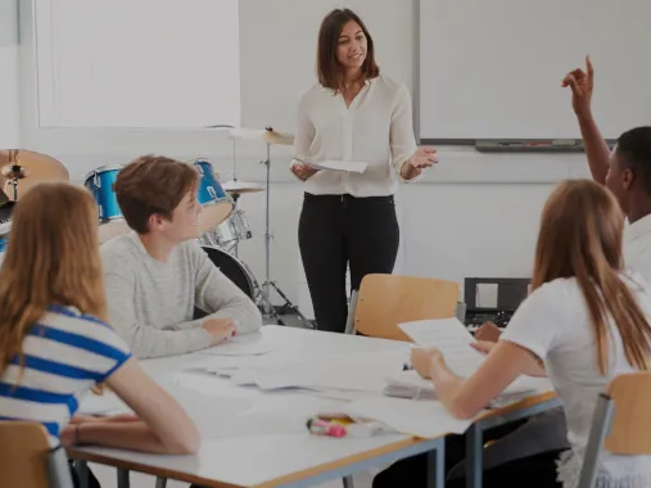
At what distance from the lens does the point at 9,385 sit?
2073 millimetres

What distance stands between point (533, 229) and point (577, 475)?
13.3 feet

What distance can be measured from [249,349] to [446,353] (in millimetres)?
515

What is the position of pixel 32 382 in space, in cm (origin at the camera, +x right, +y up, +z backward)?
(-51, -24, -207)

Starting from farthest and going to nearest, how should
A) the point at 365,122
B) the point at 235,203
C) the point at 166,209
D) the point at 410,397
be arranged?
the point at 235,203, the point at 365,122, the point at 166,209, the point at 410,397

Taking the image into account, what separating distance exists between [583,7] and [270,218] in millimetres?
1998

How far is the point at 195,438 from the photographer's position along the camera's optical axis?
214 centimetres

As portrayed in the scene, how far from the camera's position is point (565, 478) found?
244 cm

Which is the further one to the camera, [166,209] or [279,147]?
[279,147]

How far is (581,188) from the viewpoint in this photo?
2332mm

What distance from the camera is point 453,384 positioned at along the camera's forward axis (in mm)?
2408

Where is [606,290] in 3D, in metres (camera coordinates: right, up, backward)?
(0.55, -0.09, -2.32)

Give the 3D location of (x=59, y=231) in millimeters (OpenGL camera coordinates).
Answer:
(-470, 22, -2116)

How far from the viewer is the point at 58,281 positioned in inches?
83.1

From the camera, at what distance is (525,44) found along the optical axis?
6164mm

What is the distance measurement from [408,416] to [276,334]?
2.86ft

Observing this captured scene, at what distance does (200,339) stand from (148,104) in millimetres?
3946

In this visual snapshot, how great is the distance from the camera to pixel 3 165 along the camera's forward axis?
17.8 feet

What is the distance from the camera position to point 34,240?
2119 millimetres

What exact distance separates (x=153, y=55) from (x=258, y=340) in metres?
3.91

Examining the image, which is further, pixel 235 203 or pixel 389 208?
pixel 235 203

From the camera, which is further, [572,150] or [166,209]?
[572,150]

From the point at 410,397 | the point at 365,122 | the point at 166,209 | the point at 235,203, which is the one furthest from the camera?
the point at 235,203
